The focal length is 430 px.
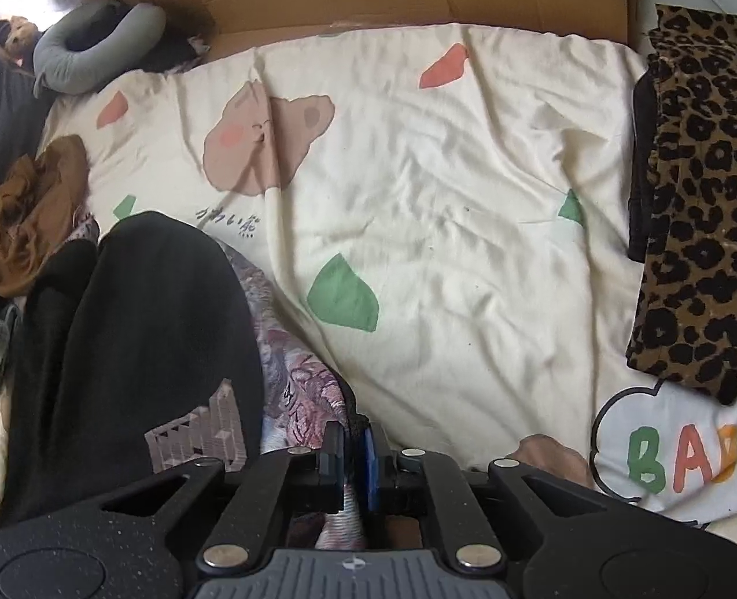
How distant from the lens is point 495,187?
0.344 m

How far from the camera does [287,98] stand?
1.627 feet

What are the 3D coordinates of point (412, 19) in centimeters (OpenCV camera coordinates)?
(6.4, -39.4, 50.6)

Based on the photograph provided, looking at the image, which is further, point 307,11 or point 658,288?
point 307,11

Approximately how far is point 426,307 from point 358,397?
0.083 metres

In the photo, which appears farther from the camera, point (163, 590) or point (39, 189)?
point (39, 189)

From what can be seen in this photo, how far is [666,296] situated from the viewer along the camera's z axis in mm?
237

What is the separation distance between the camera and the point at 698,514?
189 millimetres

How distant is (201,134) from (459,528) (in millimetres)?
589

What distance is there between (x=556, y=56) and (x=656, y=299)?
0.943 feet

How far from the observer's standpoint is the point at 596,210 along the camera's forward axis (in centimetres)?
30.2

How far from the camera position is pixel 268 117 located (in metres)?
0.474

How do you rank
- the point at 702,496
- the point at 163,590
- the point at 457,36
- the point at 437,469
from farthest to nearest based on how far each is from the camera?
the point at 457,36
the point at 702,496
the point at 437,469
the point at 163,590

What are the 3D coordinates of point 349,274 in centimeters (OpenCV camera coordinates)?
(-1.6, -2.1, 35.5)

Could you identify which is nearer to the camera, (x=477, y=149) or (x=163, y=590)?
(x=163, y=590)

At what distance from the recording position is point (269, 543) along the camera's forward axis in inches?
2.31

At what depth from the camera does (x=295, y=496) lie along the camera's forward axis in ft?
0.284

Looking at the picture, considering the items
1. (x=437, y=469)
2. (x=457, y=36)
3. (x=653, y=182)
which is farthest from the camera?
(x=457, y=36)

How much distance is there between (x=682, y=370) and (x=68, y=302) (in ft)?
1.730

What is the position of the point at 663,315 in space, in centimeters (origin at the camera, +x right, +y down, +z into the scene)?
(19.5, 0.7, 23.6)

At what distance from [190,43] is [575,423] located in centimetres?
88.0

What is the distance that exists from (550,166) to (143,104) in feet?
2.119

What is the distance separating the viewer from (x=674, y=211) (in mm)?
233
